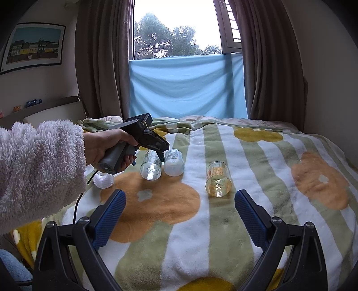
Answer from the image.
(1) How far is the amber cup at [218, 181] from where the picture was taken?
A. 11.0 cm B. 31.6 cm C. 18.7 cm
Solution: B
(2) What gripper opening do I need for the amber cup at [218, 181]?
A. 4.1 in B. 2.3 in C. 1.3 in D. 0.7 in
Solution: B
